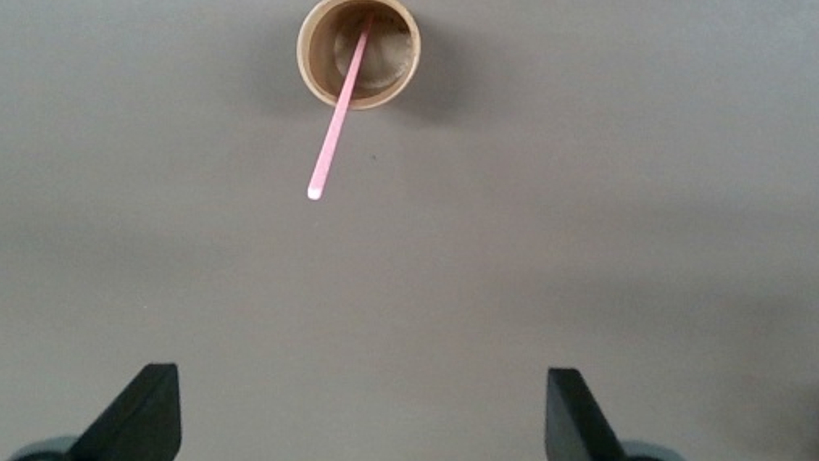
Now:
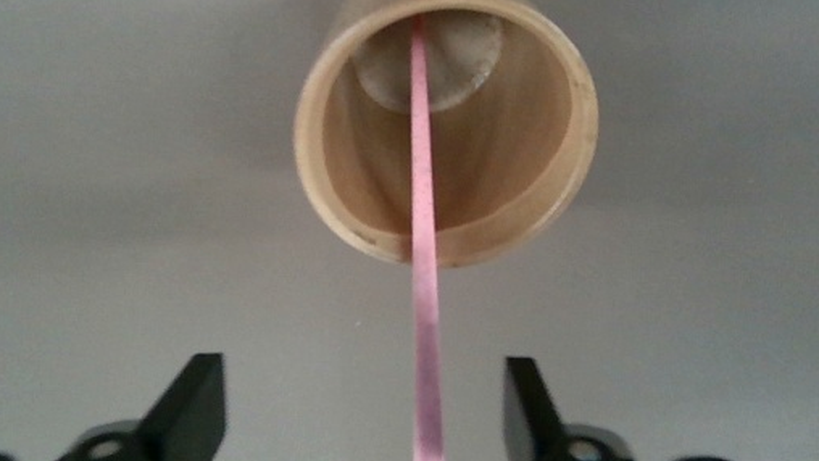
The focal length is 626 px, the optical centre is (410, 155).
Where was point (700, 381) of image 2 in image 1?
[531, 298]
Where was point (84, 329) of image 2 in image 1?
[151, 204]
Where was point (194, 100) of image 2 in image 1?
[247, 68]
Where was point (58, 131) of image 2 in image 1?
[171, 76]
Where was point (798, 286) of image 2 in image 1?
[590, 233]
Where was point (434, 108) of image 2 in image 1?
[374, 86]
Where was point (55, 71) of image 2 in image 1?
[178, 43]
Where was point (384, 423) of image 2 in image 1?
[324, 302]
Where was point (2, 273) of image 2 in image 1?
[114, 159]
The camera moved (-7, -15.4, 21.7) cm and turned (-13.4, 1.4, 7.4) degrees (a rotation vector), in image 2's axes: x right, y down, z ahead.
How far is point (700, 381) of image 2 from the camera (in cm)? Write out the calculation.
In image 1: (531, 298)
Lens distortion: small
With the camera's turn undone = (531, 298) rotated by (13.4, -1.4, -7.4) degrees = (520, 134)
Disparity in y = 134 - 381 = -247 px
Pixels from centre = 134 - 155 = -21 px
Depth = (focal length × move down - pixels from centre × move ahead) / disparity = (626 × (-15.4) - (-21) × 21.7) / (-247) = (-9640.4 - (-455.7)) / (-247) = -9184.7 / (-247) = 37.2 cm
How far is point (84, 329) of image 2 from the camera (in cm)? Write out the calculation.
In image 1: (151, 204)
Lens distortion: small
With the camera's turn undone = (151, 204) rotated by (13.4, -1.4, -7.4) degrees = (131, 92)
Disparity in y = 92 - 329 = -237 px
Pixels from centre = 92 - 155 = -63 px
Depth = (focal length × move down - pixels from centre × move ahead) / disparity = (626 × (-15.4) - (-63) × 21.7) / (-237) = (-9640.4 - (-1367.1)) / (-237) = -8273.3 / (-237) = 34.9 cm
